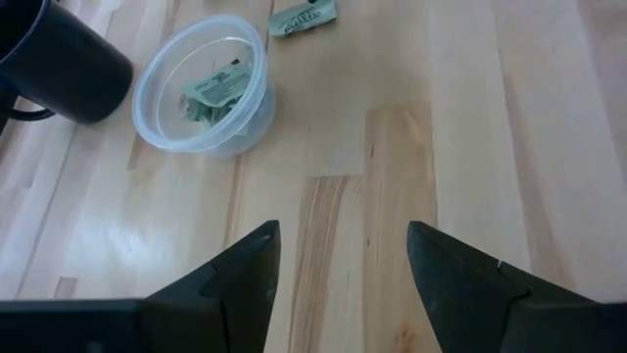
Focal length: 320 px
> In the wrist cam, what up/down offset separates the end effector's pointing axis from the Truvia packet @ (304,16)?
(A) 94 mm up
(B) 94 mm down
A
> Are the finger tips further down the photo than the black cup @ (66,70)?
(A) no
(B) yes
B
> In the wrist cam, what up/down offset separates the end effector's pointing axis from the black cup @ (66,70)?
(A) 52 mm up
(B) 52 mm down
A
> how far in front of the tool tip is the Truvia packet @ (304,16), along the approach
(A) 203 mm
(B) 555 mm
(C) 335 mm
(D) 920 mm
A
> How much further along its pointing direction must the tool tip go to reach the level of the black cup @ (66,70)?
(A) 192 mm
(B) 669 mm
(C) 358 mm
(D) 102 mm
A
